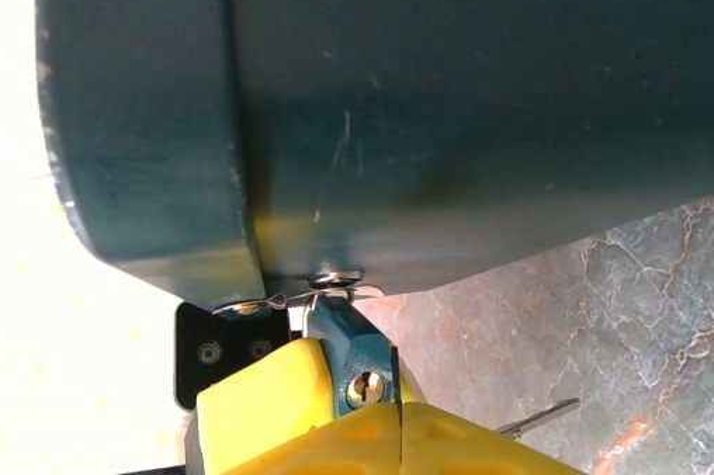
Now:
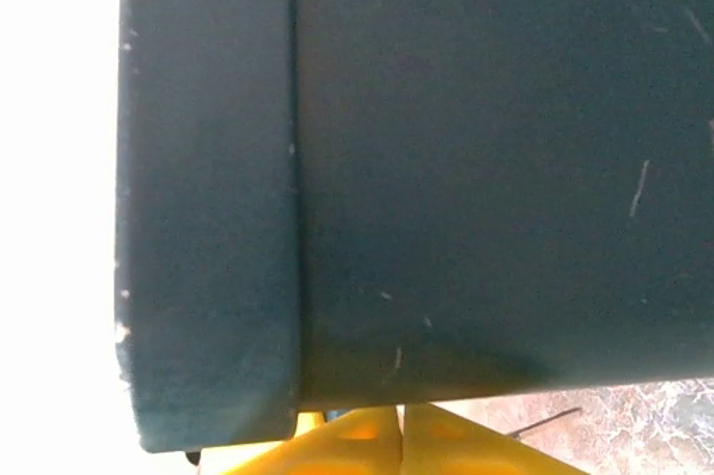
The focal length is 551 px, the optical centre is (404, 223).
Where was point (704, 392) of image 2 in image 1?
[642, 271]
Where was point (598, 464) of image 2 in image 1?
[561, 369]
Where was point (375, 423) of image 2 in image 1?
moved
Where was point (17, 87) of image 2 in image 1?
[0, 69]
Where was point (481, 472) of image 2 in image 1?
moved
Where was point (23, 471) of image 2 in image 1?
[31, 447]
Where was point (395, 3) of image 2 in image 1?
out of view
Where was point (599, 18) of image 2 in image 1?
out of view
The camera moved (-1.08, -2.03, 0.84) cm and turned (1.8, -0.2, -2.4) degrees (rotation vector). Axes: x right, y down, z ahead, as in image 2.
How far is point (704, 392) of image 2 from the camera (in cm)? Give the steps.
Match in image 1: (642, 271)
Lens distortion: small
Corrected for the turn = (642, 271) rotated by (-1.8, 0.2, 2.4) degrees = (643, 299)
Shift in y = 299 - 392 = -93 px
Pixels from centre = 299 - 223 = 76 px
Depth = (focal length × move down - pixels from centre × move ahead) / shift = (551 × (-2.03) - 76 × 0.84) / (-93) = (-1118.53 - 63.84) / (-93) = -1182.37 / (-93) = 12.7 cm
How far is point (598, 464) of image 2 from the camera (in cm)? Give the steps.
Match in image 1: (561, 369)
Lens distortion: small
Corrected for the turn = (561, 369) rotated by (-1.8, 0.2, 2.4) degrees = (558, 394)
Shift in y = 394 - 464 = -70 px
Pixels from centre = 394 - 223 = 171 px
Depth = (focal length × move down - pixels from centre × move ahead) / shift = (551 × (-2.03) - 171 × 0.84) / (-70) = (-1118.53 - 143.64) / (-70) = -1262.17 / (-70) = 18.0 cm
